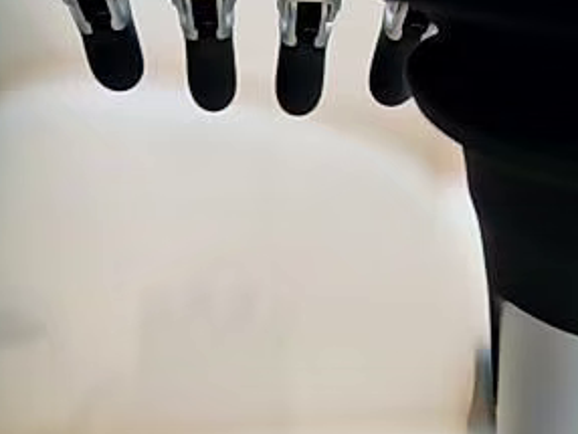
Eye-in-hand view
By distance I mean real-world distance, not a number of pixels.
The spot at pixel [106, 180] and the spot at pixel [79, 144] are 0.024 meters apart.
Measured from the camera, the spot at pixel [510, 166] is 0.062 meters away.
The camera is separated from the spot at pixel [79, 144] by 0.292 meters.
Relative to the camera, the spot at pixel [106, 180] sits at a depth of 0.284 meters.
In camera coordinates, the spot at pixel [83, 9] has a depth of 0.148 meters.
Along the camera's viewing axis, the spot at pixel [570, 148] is 0.056 meters out.
